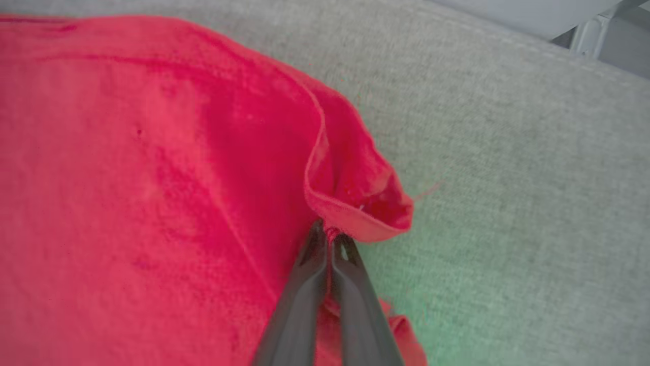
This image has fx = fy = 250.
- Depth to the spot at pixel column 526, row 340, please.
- Depth: 0.113 m.
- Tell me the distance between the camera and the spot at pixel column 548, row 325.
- Depth: 0.114 m.
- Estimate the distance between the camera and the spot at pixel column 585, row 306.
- It's roughly 0.115 m from the lens.
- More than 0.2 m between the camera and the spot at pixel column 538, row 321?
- no
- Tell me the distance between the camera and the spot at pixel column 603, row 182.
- I'd estimate 0.116 m.
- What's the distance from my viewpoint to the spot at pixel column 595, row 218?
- About 0.116 m.
